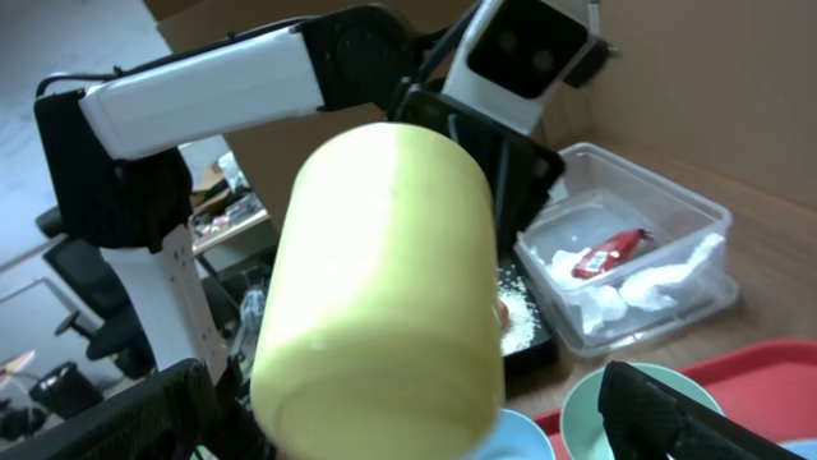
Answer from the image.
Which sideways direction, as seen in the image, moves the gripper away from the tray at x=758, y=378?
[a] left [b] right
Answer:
a
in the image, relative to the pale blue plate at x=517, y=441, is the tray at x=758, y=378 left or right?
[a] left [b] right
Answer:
b
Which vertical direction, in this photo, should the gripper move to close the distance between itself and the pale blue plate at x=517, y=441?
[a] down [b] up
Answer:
a
